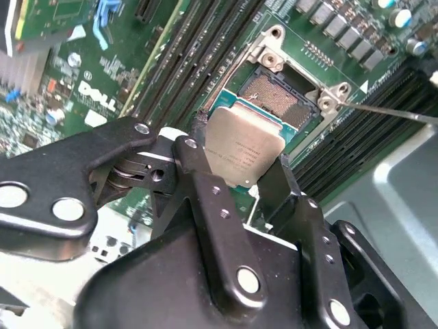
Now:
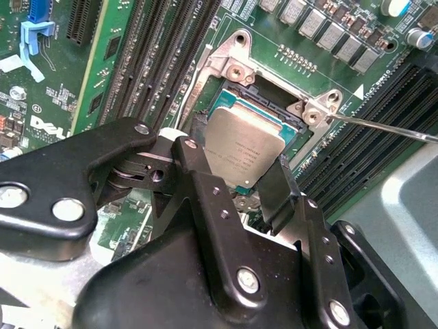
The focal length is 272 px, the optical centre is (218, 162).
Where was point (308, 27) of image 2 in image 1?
[331, 28]
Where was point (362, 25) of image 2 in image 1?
[373, 31]
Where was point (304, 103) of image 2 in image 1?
[320, 91]
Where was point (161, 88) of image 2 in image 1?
[202, 68]
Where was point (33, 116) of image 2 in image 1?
[82, 82]
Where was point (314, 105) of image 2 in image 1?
[328, 94]
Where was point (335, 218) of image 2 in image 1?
[332, 197]
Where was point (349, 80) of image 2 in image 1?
[357, 76]
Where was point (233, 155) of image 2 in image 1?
moved
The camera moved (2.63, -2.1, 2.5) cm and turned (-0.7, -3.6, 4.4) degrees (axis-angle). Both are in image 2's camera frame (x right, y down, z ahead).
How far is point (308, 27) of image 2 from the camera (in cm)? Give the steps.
Match in image 1: (331, 28)
Lens distortion: small
Corrected for the turn = (331, 28) rotated by (0.7, 3.6, -4.4) degrees = (341, 11)
Parallax in x = 341 − 308 = 33 px
Pixels from centre = 341 − 218 = 123 px
Depth = (focal length × move right − pixels from centre × move ahead) ÷ parallax = (272 × 2.63 − 123 × 2.5) ÷ 33 = (715.36 − 307.5) ÷ 33 = 407.86 ÷ 33 = 12.4 cm
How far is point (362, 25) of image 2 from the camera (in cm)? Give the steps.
Match in image 1: (373, 31)
Lens distortion: small
Corrected for the turn = (373, 31) rotated by (0.7, 3.6, -4.4) degrees = (386, 9)
Parallax in x = 386 − 362 = 24 px
Pixels from centre = 386 − 218 = 168 px
Depth = (focal length × move right − pixels from centre × move ahead) ÷ parallax = (272 × 2.63 − 168 × 2.5) ÷ 24 = (715.36 − 420) ÷ 24 = 295.36 ÷ 24 = 12.3 cm
